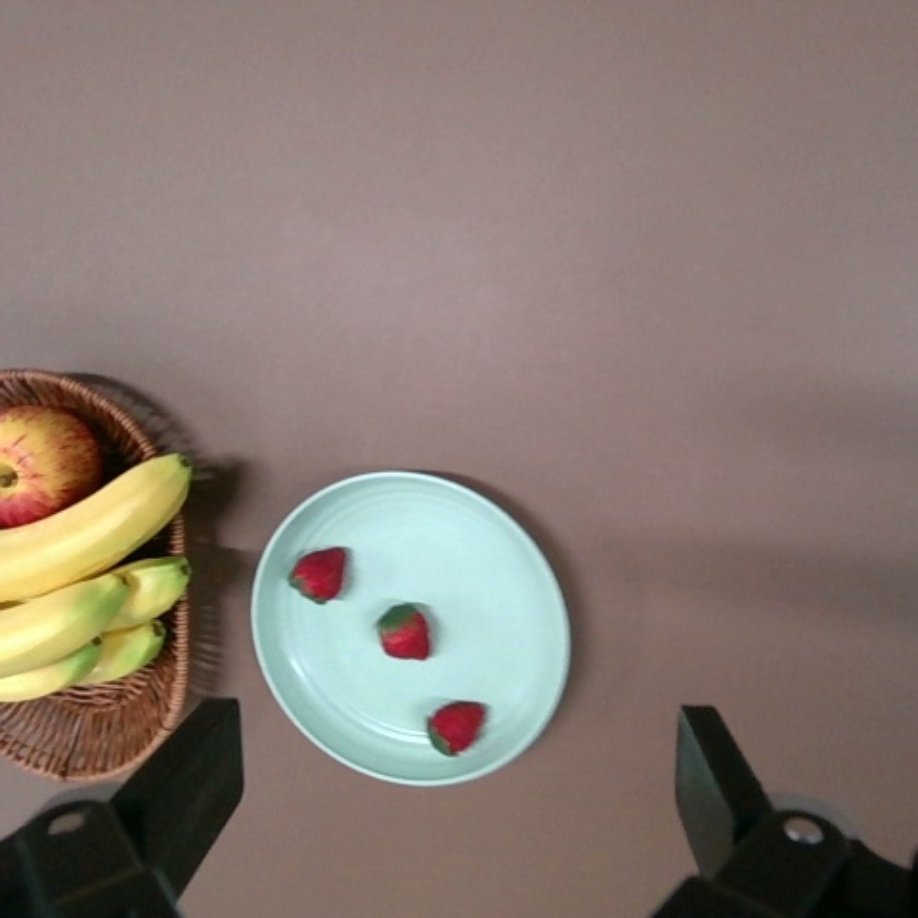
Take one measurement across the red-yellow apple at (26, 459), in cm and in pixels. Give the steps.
Real size ≈ 6.6 cm
Endpoints: (5, 410), (50, 515)
Size in pixels = √((50 - 5)² + (515 - 410)²) = 114 px
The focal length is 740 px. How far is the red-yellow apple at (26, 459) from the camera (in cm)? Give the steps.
Depth = focal length × real size / size in pixels = 740 × 6.6 / 114 = 42.8 cm
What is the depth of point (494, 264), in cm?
42.3
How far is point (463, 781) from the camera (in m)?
0.452
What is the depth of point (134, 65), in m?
0.445
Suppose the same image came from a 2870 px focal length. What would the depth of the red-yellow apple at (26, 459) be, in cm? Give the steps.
Depth = focal length × real size / size in pixels = 2870 × 6.6 / 114 = 166.2 cm
